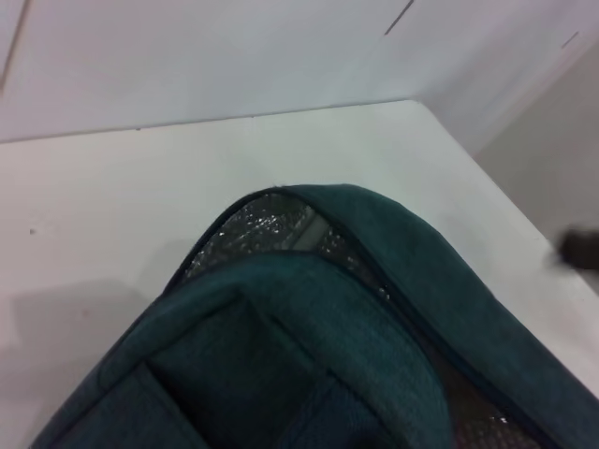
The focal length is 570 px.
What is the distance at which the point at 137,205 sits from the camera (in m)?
0.40

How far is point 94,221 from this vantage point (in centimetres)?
36.9

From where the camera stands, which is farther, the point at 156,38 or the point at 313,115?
the point at 313,115

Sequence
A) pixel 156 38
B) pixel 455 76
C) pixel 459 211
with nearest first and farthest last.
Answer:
pixel 156 38 → pixel 459 211 → pixel 455 76

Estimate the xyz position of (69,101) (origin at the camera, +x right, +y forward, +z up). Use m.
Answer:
(-0.144, 0.371, 0.081)

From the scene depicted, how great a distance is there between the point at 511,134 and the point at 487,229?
955 millimetres

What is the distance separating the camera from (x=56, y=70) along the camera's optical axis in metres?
0.34

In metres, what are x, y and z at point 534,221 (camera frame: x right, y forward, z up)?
(0.663, 1.578, 0.016)

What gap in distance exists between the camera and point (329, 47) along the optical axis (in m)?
0.53

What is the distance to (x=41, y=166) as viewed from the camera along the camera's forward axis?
14.63 inches

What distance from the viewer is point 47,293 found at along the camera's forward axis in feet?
1.05

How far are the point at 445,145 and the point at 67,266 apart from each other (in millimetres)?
573

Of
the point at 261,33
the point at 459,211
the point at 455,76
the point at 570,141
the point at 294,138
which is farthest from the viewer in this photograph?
the point at 570,141

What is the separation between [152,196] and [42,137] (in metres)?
0.08

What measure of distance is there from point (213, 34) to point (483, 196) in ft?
1.53

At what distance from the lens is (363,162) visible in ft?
2.05

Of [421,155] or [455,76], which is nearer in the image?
[421,155]

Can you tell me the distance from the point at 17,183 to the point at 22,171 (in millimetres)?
11

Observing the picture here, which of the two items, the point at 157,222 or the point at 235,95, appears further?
the point at 235,95

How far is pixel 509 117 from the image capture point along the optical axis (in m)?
1.44

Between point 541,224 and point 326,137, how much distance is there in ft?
3.80

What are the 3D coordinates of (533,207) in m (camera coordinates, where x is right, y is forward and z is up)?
(0.655, 1.565, 0.054)

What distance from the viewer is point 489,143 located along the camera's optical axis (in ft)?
5.20
